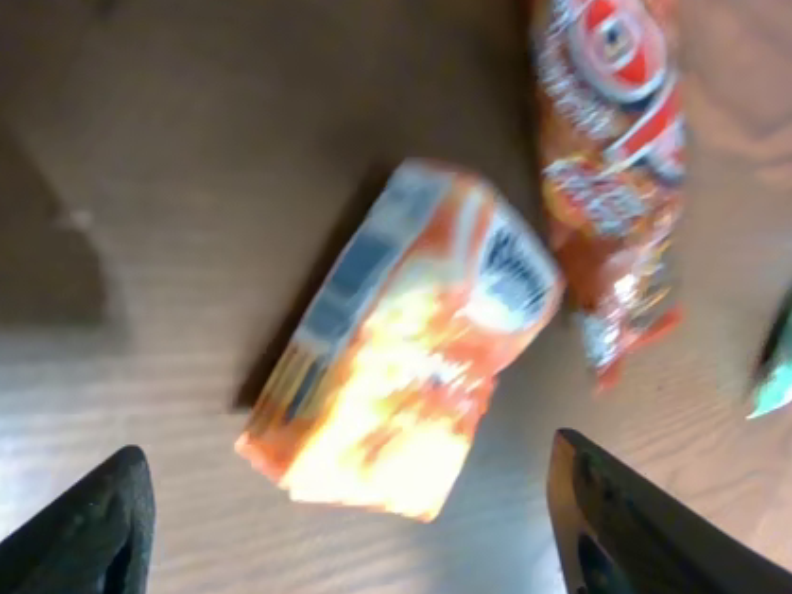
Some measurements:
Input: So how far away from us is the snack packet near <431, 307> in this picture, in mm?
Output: 127 mm, roughly.
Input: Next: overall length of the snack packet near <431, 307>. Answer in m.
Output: Roughly 0.08 m.
